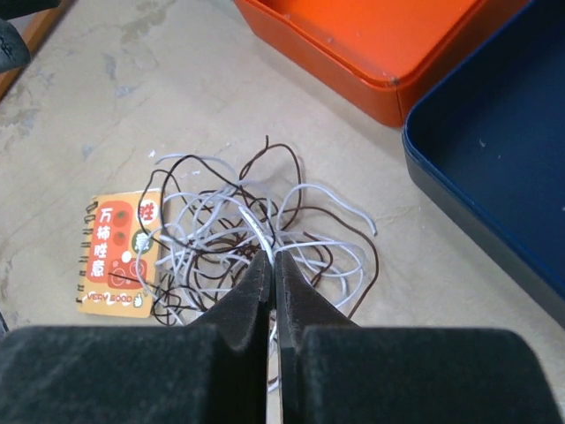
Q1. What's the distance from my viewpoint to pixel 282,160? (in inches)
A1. 11.8 in

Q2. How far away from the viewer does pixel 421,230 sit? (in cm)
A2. 25.1 cm

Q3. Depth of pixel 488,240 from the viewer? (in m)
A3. 0.206 m

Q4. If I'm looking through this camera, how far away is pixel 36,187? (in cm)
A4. 39.7 cm

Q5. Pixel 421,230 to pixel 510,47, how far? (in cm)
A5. 12.1 cm

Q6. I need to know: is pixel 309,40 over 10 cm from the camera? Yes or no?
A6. Yes

